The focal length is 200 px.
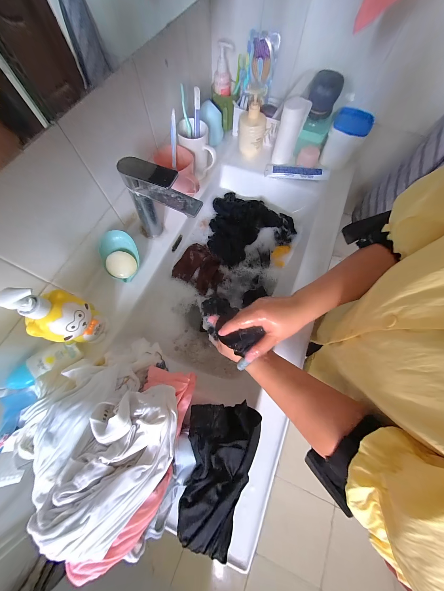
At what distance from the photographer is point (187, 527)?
282 mm

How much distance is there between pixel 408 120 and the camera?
51.2 cm

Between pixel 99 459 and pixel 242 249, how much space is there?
0.497 metres

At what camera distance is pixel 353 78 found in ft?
1.619

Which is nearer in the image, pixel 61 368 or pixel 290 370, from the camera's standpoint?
pixel 290 370

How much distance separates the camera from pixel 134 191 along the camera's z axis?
0.375m

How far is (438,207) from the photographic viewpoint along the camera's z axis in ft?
0.669

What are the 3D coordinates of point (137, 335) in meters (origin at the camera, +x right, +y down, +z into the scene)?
(-0.192, 0.092, 0.451)

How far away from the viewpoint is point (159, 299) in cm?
50.1

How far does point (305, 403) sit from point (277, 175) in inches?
23.55

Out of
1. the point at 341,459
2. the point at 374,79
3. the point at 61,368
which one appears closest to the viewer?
the point at 341,459

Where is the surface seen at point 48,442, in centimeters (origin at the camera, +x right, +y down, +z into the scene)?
(-21.5, 18.2, 24.4)

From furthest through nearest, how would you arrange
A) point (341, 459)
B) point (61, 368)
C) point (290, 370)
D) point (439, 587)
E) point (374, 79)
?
point (374, 79)
point (61, 368)
point (290, 370)
point (341, 459)
point (439, 587)

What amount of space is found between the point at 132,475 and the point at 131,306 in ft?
1.062

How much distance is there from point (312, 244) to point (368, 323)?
301mm

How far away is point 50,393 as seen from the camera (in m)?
0.334

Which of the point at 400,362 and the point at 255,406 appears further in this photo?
the point at 255,406

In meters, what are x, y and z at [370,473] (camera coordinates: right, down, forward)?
(0.140, 0.169, 0.187)

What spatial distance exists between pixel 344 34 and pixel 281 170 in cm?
27.8

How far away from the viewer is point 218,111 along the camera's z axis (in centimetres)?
55.0

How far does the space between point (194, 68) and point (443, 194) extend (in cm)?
69.8

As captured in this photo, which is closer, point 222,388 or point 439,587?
point 439,587

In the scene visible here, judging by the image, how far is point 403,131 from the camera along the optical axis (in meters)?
0.531
